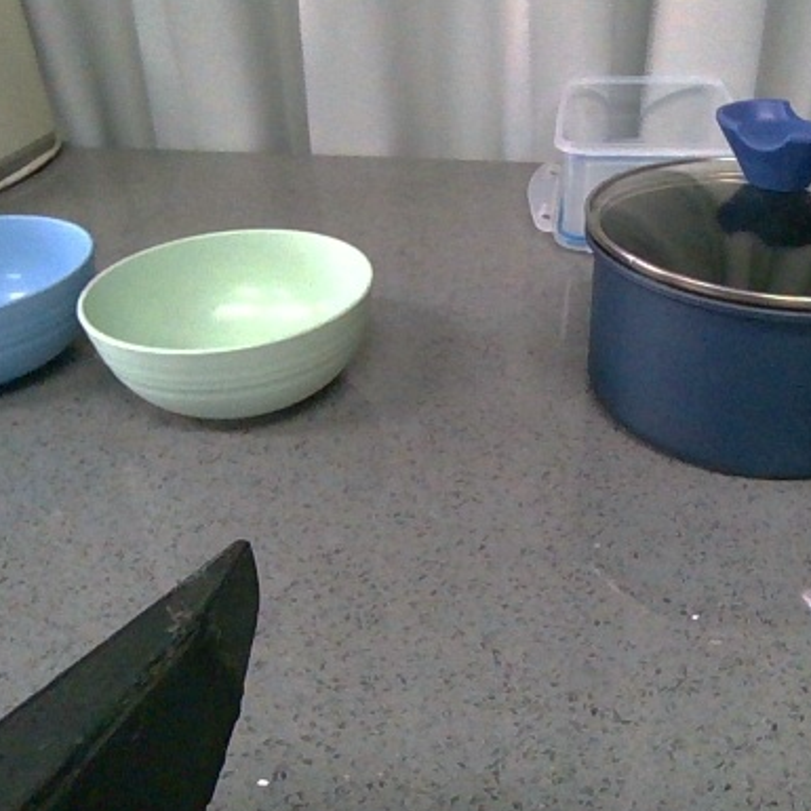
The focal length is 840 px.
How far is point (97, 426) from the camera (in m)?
0.398
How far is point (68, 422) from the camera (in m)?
0.401
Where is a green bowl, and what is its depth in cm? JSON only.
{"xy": [220, 325], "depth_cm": 45.5}
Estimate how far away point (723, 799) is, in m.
0.239
